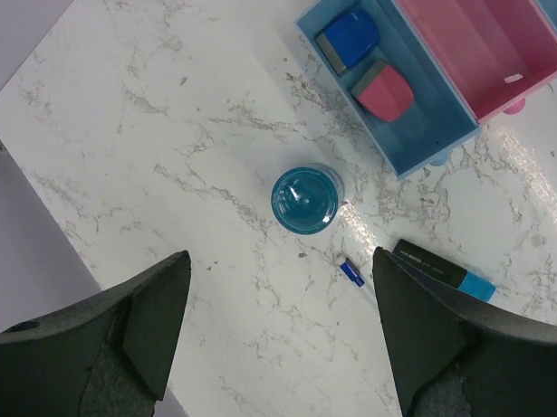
The pink eraser seen at x=385, y=92 — depth?
Answer:
around 33.7 cm
How far off is the point at x=331, y=151 from whoever took this picture?
Answer:
around 38.8 cm
Say the depth of the blue eraser seen at x=349, y=40.
Answer:
around 33.9 cm
Find the real distance, not the image one, between the point at x=314, y=151 and the blue eraser seen at x=349, y=40.
Answer:
around 11.6 cm
Distance, the point at x=404, y=217 to the pink eraser seen at x=385, y=92?
Answer:
around 13.2 cm
Where along the depth axis is the point at x=272, y=348, counting from the camera?
Answer:
around 45.5 cm
Where along the depth axis is the point at x=517, y=301, counting from the camera?
Answer:
around 36.1 cm
